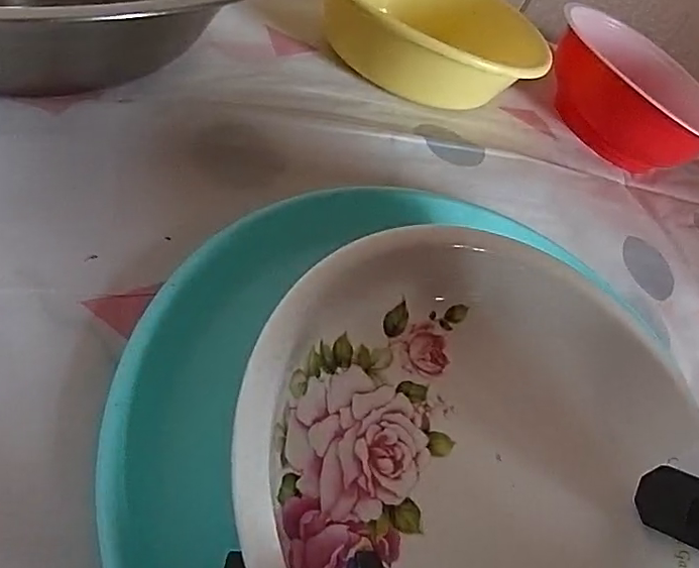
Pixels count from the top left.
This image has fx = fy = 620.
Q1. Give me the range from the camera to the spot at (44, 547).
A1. The camera is 11.1 centimeters from the spot at (44, 547).

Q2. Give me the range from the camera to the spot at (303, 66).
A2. The camera is 25.9 centimeters from the spot at (303, 66).

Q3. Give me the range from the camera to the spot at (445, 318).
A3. The camera is 17.7 centimeters from the spot at (445, 318).

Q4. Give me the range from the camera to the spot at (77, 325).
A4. The camera is 14.6 centimeters from the spot at (77, 325).

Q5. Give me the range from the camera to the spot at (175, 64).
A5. The camera is 23.0 centimeters from the spot at (175, 64).

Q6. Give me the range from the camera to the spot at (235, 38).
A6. The camera is 25.7 centimeters from the spot at (235, 38).

